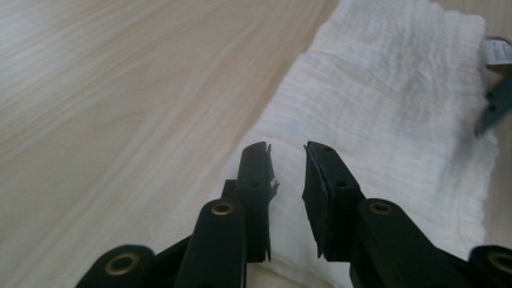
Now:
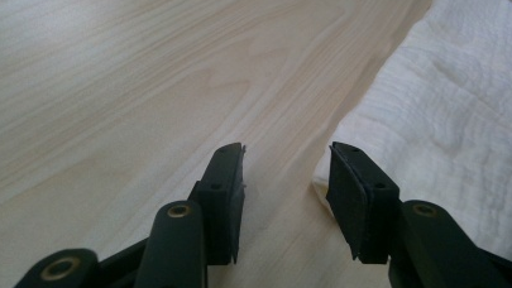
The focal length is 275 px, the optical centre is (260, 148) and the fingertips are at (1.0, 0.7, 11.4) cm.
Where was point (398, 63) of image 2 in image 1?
[301, 71]
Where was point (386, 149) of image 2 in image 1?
[281, 166]
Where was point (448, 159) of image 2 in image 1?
[353, 163]
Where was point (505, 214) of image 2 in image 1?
[409, 208]
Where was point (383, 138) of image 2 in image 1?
[279, 154]
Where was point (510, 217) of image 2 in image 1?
[415, 211]
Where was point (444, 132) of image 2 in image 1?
[349, 135]
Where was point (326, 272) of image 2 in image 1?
out of view
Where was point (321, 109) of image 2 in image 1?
[224, 129]
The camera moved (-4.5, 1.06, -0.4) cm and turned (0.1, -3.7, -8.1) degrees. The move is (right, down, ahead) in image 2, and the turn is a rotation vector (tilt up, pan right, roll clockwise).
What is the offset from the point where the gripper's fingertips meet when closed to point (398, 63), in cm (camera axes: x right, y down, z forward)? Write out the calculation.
In image 1: (301, 71)
Lens distortion: small
Without the rotation = (301, 71) rotated by (-0.1, 3.7, 8.1) degrees = (330, 78)
Disparity in x = 330 - 398 = -68 px
Pixels from centre = 330 - 260 = 70 px
Depth = (focal length * move right - pixels from centre * move ahead) / disparity = (275 * (-4.5) - 70 * (-0.4)) / (-68) = (-1237.5 - (-28)) / (-68) = -1209.5 / (-68) = 17.8 cm
Right of the camera = (x - centre x) * depth / focal length = (398 - 260) * 17.8 / 275 = 8.9 cm
Down from the camera = (y - centre y) * depth / focal length = (63 - 148) * 17.8 / 275 = -5.5 cm
Offset = (right, down, depth) - fingertips = (8.9, -5.5, 17.8) - (1.0, 0.7, 11.4) = (7.9, -6.2, 6.4) cm
Is that point where the fingertips would close? no
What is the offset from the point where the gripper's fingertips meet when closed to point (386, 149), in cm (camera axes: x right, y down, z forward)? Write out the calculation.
In image 1: (281, 166)
Lens distortion: small
Without the rotation = (281, 166) rotated by (-0.1, 3.7, 8.1) degrees = (296, 171)
Disparity in x = 296 - 386 = -90 px
Pixels from centre = 296 - 260 = 36 px
Depth = (focal length * move right - pixels from centre * move ahead) / disparity = (275 * (-4.5) - 36 * (-0.4)) / (-90) = (-1237.5 - (-14.4)) / (-90) = -1223.1 / (-90) = 13.6 cm
Right of the camera = (x - centre x) * depth / focal length = (386 - 260) * 13.6 / 275 = 6.2 cm
Down from the camera = (y - centre y) * depth / focal length = (149 - 148) * 13.6 / 275 = 0.0 cm
Offset = (right, down, depth) - fingertips = (6.2, 0.0, 13.6) - (1.0, 0.7, 11.4) = (5.2, -0.7, 2.2) cm
Is that point where the fingertips would close? no
